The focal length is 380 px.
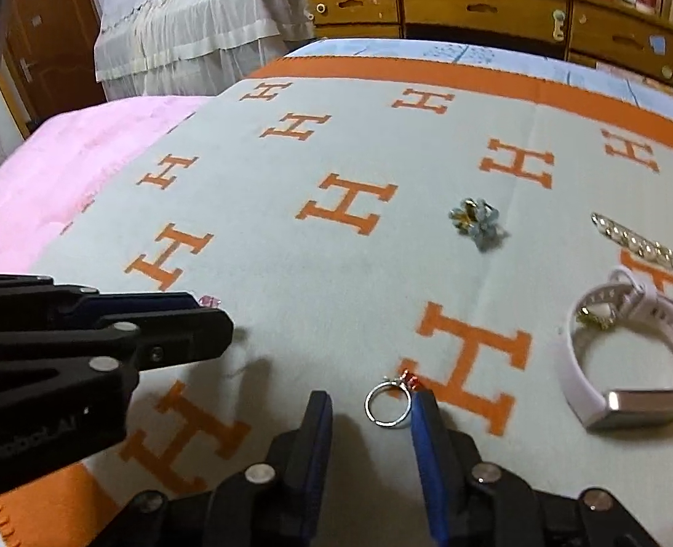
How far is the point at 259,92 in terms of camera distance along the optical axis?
14.39 inches

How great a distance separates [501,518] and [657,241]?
187mm

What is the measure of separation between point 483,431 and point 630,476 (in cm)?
6.1

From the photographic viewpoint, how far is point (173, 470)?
0.123 meters

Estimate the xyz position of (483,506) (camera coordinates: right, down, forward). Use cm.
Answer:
(3.0, 4.9, 6.4)

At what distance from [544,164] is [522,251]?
0.087 m

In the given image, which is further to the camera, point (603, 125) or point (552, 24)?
point (552, 24)

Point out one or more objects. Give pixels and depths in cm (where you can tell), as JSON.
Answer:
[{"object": "white watch", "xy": [631, 353], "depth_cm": 11.7}, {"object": "pearl hair clip", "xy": [634, 242], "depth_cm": 15.4}, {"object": "small metallic brooch", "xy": [477, 224], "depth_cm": 16.8}, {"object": "red-stone ring", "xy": [388, 403]}]

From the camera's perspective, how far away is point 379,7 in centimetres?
96.0

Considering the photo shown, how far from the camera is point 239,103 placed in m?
0.354

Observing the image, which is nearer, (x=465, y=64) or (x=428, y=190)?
(x=428, y=190)

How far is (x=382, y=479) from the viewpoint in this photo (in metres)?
0.110

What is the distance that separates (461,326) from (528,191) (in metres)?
0.103

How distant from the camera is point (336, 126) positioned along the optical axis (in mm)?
275

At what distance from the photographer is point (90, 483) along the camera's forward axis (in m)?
0.122

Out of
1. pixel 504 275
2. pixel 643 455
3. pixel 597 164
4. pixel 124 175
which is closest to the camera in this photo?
pixel 643 455

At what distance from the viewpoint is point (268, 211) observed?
0.707 ft

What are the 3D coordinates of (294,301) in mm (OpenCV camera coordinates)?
(-19, 12, 167)
